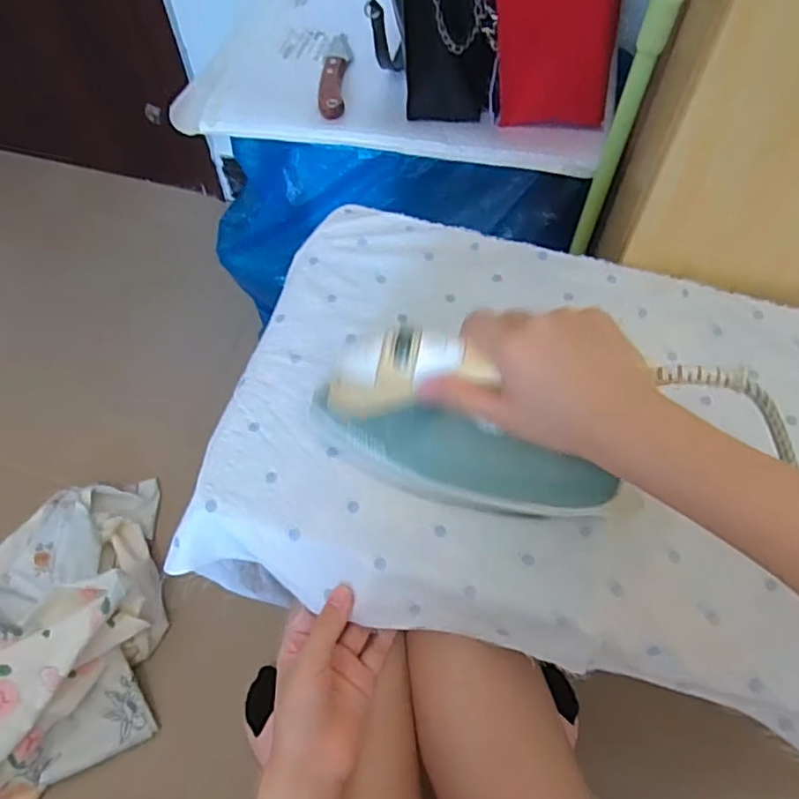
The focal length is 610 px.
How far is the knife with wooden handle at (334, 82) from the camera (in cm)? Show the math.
Edge pixels: (341, 34), (329, 120)
True size ≈ 10.7 cm
Apparent size = √((341 - 329)² + (120 - 34)²) = 87 px
Distance = focal length × true size / apparent size = 610 × 10.7 / 87 = 75.0 cm
